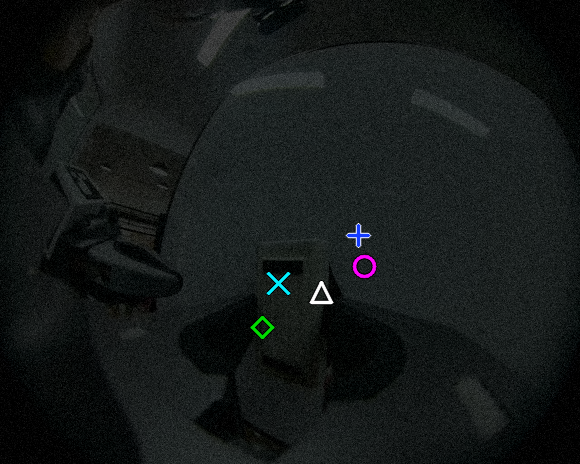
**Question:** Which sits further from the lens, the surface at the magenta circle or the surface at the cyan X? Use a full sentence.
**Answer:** Comparing how far the surface at the cyan X and the surface at the magenta circle are from the camera, the farther is the surface at the magenta circle.

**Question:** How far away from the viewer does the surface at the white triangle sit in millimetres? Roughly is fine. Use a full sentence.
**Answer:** The z-distance from the camera to the surface at the white triangle is 69 millimetres.

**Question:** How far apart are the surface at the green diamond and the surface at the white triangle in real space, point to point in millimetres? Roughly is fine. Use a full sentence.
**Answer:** The distance of the surface at the green diamond from the surface at the white triangle is about 45 millimetres.

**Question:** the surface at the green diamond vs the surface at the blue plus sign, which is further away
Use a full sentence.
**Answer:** Measured from the camera, the farther of the surface at the green diamond and the surface at the blue plus sign is the surface at the blue plus sign.

